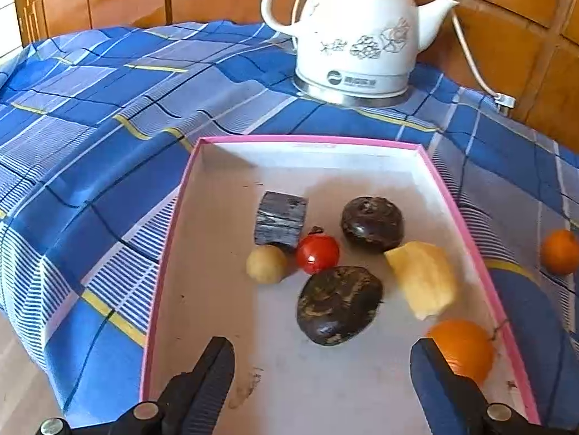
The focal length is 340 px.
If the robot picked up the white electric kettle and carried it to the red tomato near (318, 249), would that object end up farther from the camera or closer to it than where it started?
closer

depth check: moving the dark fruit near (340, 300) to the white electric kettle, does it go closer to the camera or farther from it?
farther

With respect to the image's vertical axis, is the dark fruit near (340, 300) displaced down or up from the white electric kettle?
down

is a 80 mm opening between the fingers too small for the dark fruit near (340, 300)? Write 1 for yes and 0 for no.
0

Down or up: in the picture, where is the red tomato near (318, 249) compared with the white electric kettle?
down

